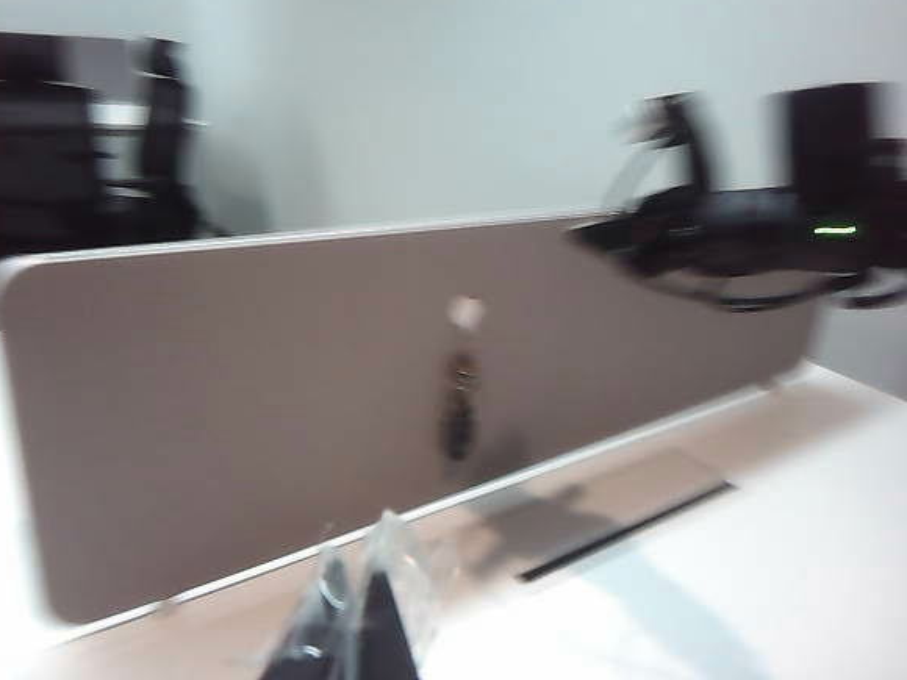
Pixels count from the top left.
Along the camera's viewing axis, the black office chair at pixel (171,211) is 306.3 centimeters out.
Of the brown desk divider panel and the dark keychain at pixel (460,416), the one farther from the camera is the dark keychain.
